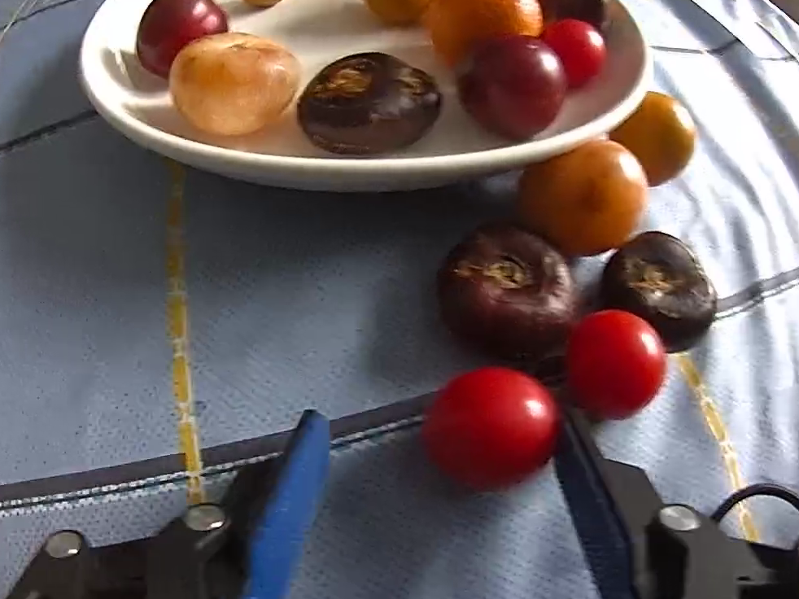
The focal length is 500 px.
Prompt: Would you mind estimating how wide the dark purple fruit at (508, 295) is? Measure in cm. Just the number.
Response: 4

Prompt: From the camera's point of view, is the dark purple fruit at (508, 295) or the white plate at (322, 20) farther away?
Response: white plate

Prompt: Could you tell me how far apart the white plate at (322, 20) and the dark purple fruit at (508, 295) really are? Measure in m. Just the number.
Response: 0.17

